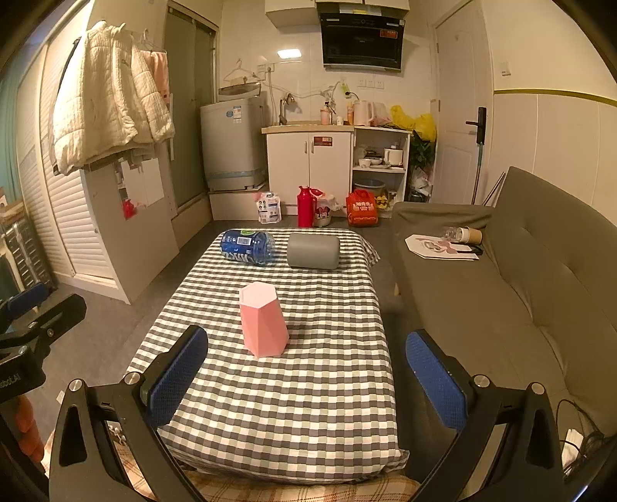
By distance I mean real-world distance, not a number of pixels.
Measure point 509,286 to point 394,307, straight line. 57.9 cm
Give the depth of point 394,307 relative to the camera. 110.9 cm
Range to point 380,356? 30.9 cm
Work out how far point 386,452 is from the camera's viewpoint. 18.9 cm
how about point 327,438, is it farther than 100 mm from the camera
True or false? True
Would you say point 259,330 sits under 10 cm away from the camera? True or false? False
